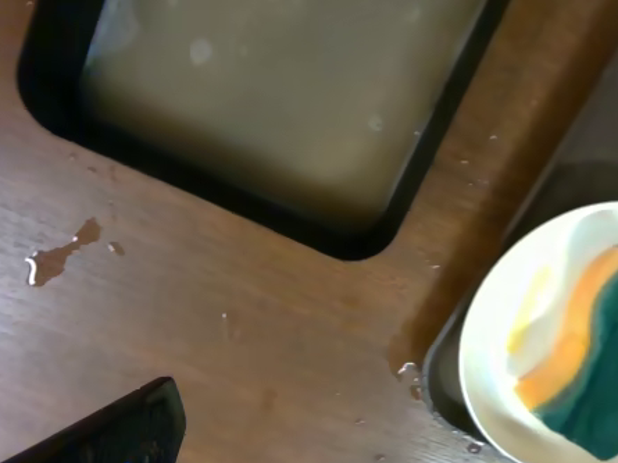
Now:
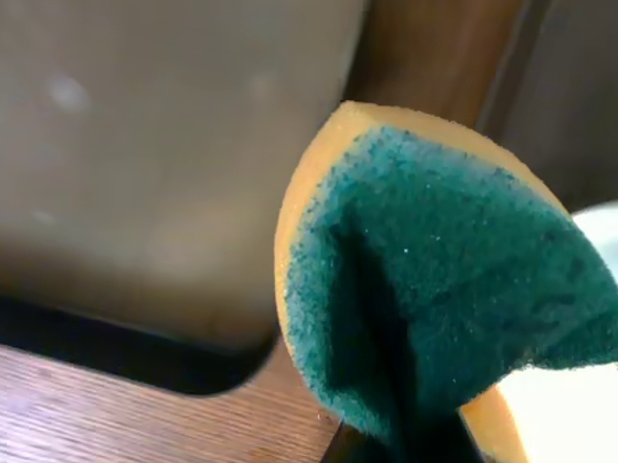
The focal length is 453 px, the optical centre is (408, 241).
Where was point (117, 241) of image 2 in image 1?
[269, 139]
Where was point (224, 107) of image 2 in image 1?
[362, 52]
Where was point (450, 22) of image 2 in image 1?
[541, 19]
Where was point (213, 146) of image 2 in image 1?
[349, 82]
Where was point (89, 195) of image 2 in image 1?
[252, 100]
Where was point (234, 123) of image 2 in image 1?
[367, 66]
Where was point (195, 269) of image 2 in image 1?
[323, 170]
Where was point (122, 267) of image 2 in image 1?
[271, 159]
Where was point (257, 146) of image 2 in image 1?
[382, 89]
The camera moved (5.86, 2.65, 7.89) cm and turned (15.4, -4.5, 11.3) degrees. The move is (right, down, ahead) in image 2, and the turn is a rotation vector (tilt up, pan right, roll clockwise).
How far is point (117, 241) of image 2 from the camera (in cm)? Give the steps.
Same point in image 1: (269, 139)
Lens distortion: small
Corrected for the turn = (269, 139) rotated by (-15.4, 4.5, -11.3) degrees = (304, 287)
Disparity in x = 304 - 117 = 187 px
Pixels from centre = 304 - 408 = -104 px
Depth = (focal length · move right - pixels from centre · move ahead) / disparity = (453 · 5.86 - (-104) · 7.89) / 187 = (2654.58 - (-820.56)) / 187 = 3475.14 / 187 = 18.6 cm
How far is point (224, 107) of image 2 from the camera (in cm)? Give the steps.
Same point in image 1: (362, 52)
Lens distortion: small
Corrected for the turn = (362, 52) rotated by (-15.4, 4.5, -11.3) degrees = (378, 192)
Disparity in x = 378 - 224 = 154 px
Pixels from centre = 378 - 408 = -30 px
Depth = (focal length · move right - pixels from centre · move ahead) / disparity = (453 · 5.86 - (-30) · 7.89) / 154 = (2654.58 - (-236.7)) / 154 = 2891.28 / 154 = 18.8 cm
